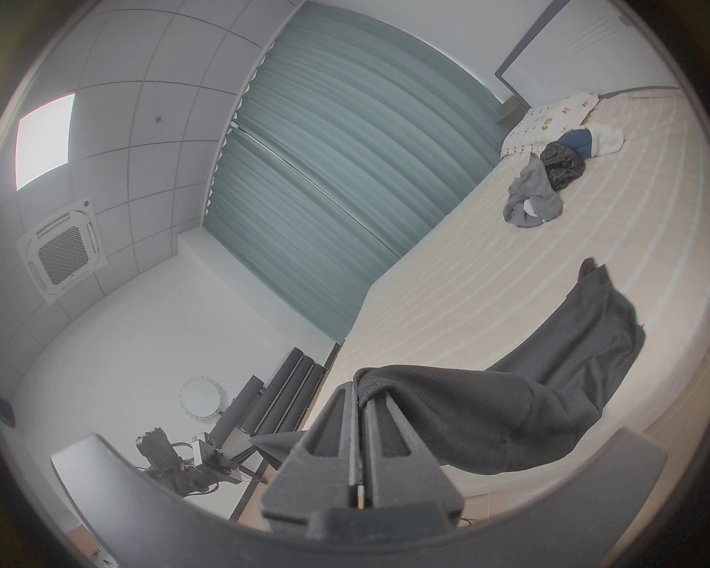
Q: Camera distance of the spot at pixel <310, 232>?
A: approximately 2.05 metres
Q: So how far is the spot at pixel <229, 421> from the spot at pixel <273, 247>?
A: approximately 2.03 metres
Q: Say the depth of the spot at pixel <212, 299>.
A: approximately 2.33 metres
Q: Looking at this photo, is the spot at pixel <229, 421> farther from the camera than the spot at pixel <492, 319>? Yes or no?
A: yes
